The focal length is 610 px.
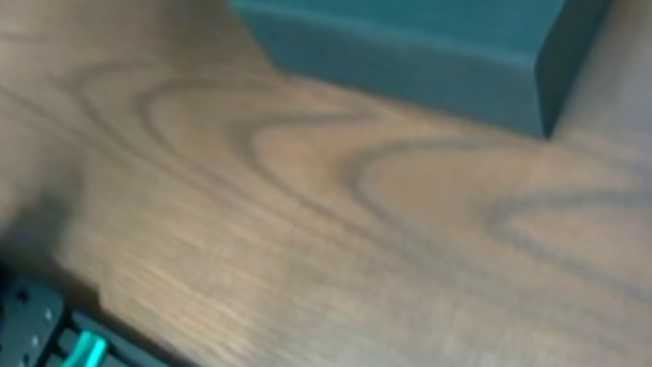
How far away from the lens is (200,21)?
20.62 inches

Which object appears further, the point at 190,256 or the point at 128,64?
the point at 128,64

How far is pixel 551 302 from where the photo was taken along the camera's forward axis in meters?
0.33

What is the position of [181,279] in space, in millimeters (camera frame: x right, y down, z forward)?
(-103, 68, 425)

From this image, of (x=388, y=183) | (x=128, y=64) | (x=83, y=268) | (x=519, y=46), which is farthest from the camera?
(x=128, y=64)

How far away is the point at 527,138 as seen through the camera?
37.3 centimetres

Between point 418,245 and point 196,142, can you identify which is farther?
point 196,142

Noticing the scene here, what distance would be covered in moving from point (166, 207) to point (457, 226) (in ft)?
0.71

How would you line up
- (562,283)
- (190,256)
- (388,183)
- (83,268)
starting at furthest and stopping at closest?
(83,268) → (190,256) → (388,183) → (562,283)

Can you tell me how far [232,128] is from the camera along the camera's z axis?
18.22 inches

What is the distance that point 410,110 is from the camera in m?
0.41

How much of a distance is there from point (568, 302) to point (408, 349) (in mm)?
89

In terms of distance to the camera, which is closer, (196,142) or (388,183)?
(388,183)

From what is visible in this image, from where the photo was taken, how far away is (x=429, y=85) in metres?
0.37

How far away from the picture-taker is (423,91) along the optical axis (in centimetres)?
37.9

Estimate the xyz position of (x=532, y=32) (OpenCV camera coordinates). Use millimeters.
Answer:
(99, -72, 304)

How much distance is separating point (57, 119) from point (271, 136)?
0.23m

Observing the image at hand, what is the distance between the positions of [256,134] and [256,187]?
0.04 metres

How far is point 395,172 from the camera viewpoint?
0.40 metres

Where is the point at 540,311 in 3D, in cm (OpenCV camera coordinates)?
(11.5, 6.9, 33.2)

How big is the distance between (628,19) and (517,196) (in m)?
0.13

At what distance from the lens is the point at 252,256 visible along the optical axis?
0.41m

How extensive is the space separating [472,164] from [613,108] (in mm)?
84
